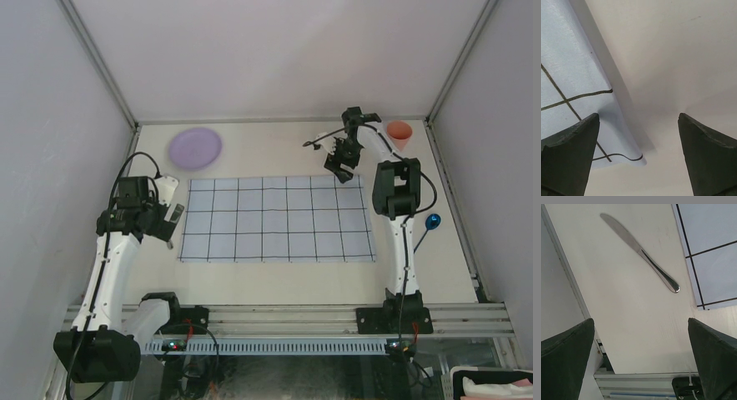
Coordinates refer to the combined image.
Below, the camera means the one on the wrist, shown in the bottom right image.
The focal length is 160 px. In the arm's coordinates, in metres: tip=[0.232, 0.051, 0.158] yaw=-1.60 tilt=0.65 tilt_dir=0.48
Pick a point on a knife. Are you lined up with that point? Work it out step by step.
Knife: at (640, 251)
Spot straight below the gripper: (670, 288)
Error right in the picture ≈ -0.055 m
Error up in the picture ≈ 0.061 m
Picture right, in the arm's axes = (cos(yaw), sin(yaw)) = (cos(-1.60), sin(-1.60)) = (-0.029, -1.000)
Picture up, in the arm's axes = (-sin(yaw), cos(yaw)) = (1.000, -0.029)
Move = error right × picture right + error up × picture up = -0.055 × (-0.029, -1.000) + 0.061 × (1.000, -0.029) = (0.063, 0.053) m
Target = tip + move = (0.232, 0.051) + (0.063, 0.053) = (0.295, 0.104) m
Length of the move = √(0.063² + 0.053²) = 0.082 m
Lined up (within 0.02 m)? 0.082 ≥ 0.02, so no
